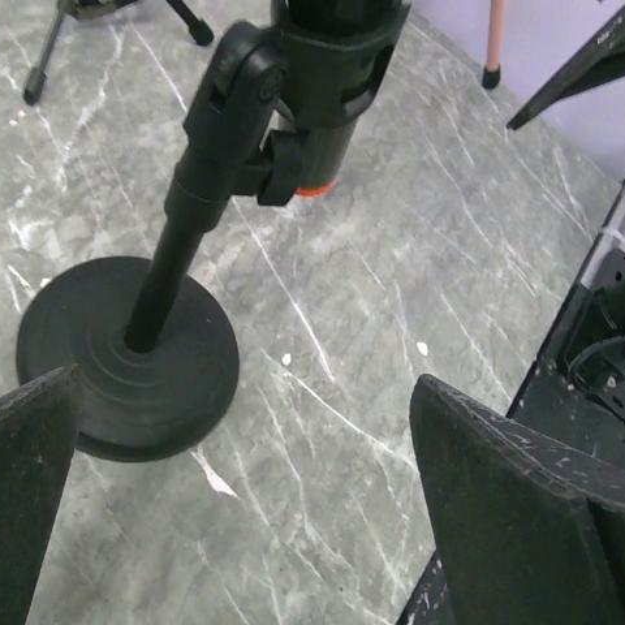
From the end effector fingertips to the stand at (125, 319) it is 16 cm.
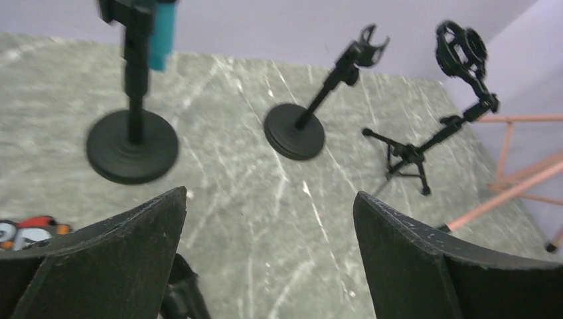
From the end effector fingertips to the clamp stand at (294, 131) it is 34 cm.
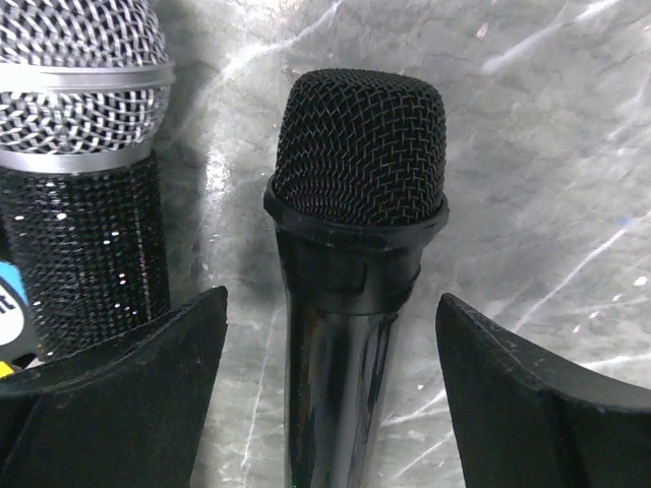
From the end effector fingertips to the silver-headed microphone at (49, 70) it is 10 cm.
